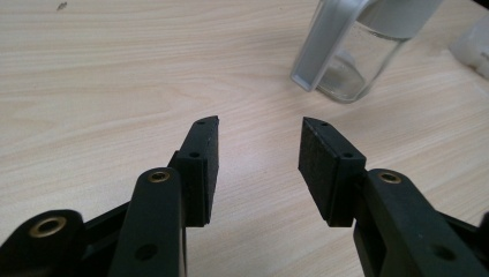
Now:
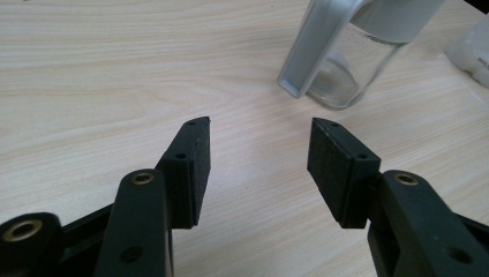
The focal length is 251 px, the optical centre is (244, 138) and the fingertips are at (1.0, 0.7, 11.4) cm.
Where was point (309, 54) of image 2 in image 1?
[319, 51]
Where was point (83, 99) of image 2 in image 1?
[115, 96]
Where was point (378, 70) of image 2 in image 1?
[384, 65]
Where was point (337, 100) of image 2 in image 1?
[345, 94]
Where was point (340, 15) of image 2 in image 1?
[348, 14]
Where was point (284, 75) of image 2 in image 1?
[296, 71]
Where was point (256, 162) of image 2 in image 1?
[272, 150]
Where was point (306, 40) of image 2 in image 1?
[316, 38]
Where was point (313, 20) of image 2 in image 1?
[322, 19]
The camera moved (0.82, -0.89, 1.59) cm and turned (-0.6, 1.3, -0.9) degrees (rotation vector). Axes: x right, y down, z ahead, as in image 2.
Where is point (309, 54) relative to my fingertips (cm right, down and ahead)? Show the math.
Same point in image 1: (319, 51)
Lens distortion: small
Without the rotation = (319, 51) rotated by (0.6, -1.3, 0.9) degrees = (314, 50)
Parallax in x = 314 - 309 = 5 px, too small to triangulate
Depth by eye ~ 15.6 cm
Right of the camera = (x - centre x) * depth / focal length = (309 - 244) * 15.6 / 251 = 4.0 cm
Down from the camera = (y - centre y) * depth / focal length = (54 - 138) * 15.6 / 251 = -5.2 cm
From the fingertips = (right, down, depth) - fingertips = (4.0, -5.2, 15.6) - (1.0, 0.7, 11.4) = (3.0, -5.9, 4.2) cm
Is that point where the fingertips would close? no
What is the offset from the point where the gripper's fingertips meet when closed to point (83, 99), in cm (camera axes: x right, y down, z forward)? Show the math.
Same point in image 1: (115, 96)
Lens distortion: small
Without the rotation = (115, 96) rotated by (0.6, -1.3, 0.9) degrees = (108, 91)
Parallax in x = 108 - 83 = 25 px
Pixels from centre = 108 - 244 = -136 px
Depth = (focal length * move right - pixels from centre * move ahead) / parallax = (251 * 0.82 - (-136) * 1.59) / 25 = (205.82 - (-216.24)) / 25 = 422.06 / 25 = 16.9 cm
Right of the camera = (x - centre x) * depth / focal length = (83 - 244) * 16.9 / 251 = -10.8 cm
Down from the camera = (y - centre y) * depth / focal length = (99 - 138) * 16.9 / 251 = -2.6 cm
From the fingertips = (right, down, depth) - fingertips = (-10.8, -2.6, 16.9) - (1.0, 0.7, 11.4) = (-11.8, -3.3, 5.5) cm
Is that point where the fingertips would close? no
